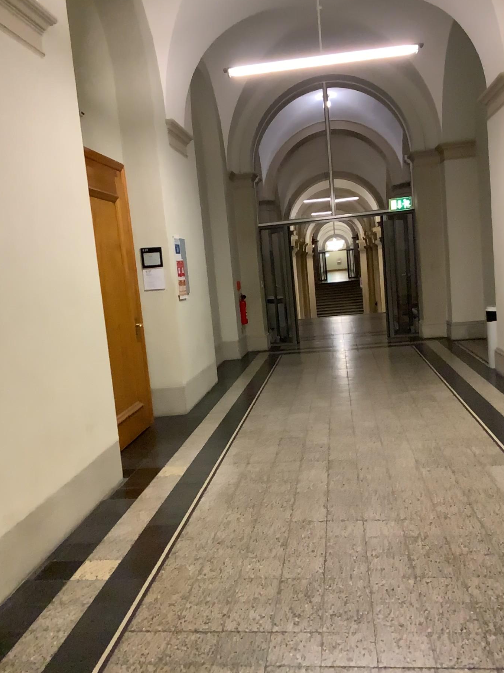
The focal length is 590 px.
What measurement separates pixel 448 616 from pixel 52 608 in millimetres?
1688

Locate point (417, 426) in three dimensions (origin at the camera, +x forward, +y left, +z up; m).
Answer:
(4.85, -1.35, -0.73)

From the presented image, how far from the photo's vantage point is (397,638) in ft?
7.36

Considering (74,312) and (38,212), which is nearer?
(38,212)

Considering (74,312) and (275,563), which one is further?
(74,312)

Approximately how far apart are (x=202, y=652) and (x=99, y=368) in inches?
86.0

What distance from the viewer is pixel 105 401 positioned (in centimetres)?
404

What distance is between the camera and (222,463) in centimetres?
442

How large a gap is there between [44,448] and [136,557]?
77cm

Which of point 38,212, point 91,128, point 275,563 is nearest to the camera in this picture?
point 275,563

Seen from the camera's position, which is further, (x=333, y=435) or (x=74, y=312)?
(x=333, y=435)

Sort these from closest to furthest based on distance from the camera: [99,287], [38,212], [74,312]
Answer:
[38,212], [74,312], [99,287]

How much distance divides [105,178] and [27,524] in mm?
2434

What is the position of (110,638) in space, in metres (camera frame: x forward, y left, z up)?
(2.39, 0.57, -1.21)

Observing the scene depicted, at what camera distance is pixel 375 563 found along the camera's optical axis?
2.78 metres

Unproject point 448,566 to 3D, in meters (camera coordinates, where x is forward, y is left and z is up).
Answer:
(2.71, -0.89, -1.04)

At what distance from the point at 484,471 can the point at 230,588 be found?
1.95 meters

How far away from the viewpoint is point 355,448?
175 inches

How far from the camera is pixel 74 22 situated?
3.98 m

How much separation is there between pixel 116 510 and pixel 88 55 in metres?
3.13

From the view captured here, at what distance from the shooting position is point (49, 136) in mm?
3483

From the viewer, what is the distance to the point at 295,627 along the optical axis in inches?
93.1

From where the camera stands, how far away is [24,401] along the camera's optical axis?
304cm
